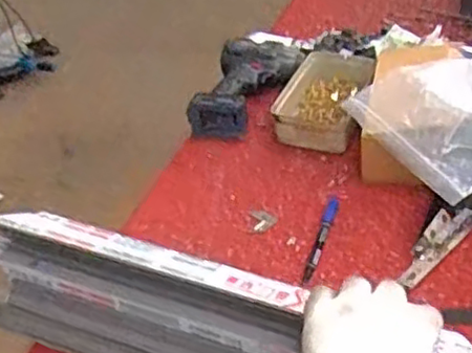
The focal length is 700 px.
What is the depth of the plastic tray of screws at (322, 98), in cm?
92.0
